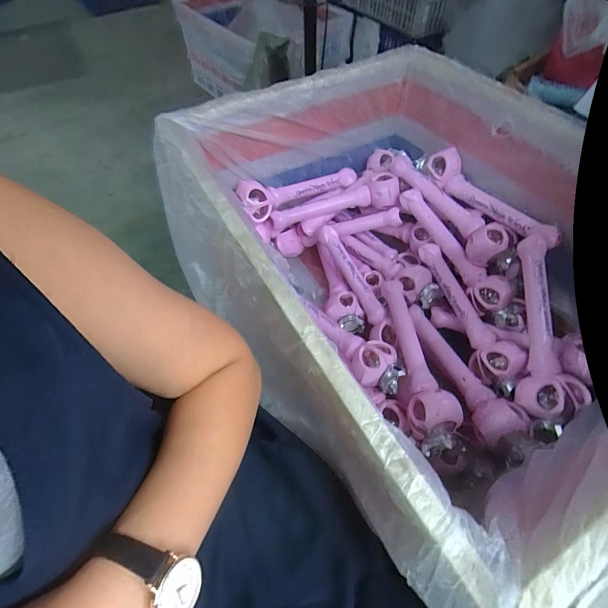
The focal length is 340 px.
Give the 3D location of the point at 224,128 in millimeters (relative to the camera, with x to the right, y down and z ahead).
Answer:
(-154, -342, 660)

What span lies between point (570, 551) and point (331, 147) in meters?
0.82

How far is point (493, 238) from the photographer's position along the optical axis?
2.359 ft

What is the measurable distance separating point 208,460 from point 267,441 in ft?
0.57

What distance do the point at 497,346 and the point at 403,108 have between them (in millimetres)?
619

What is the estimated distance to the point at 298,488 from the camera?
0.38 meters

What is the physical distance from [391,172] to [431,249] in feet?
0.70

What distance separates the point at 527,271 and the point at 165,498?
715mm

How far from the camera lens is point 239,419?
278 mm

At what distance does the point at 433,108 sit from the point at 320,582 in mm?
931

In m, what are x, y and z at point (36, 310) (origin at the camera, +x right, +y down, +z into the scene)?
(-0.120, 0.003, 0.152)

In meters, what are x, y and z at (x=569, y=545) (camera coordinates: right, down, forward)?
(0.211, 0.192, 0.269)

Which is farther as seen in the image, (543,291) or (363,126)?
(363,126)

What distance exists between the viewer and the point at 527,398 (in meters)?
0.61

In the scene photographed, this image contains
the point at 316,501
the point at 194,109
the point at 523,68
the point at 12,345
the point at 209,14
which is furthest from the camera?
the point at 209,14

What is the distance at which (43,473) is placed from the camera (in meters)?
0.16

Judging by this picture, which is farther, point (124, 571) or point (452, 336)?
point (452, 336)

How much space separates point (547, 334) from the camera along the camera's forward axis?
0.62 m

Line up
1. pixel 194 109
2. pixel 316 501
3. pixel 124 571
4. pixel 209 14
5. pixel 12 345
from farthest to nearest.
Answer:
1. pixel 209 14
2. pixel 194 109
3. pixel 316 501
4. pixel 124 571
5. pixel 12 345

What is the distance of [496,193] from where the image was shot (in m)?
0.74

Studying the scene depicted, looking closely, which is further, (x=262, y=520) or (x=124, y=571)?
(x=262, y=520)

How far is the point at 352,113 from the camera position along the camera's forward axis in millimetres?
812

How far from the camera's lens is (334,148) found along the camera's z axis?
83.7 centimetres
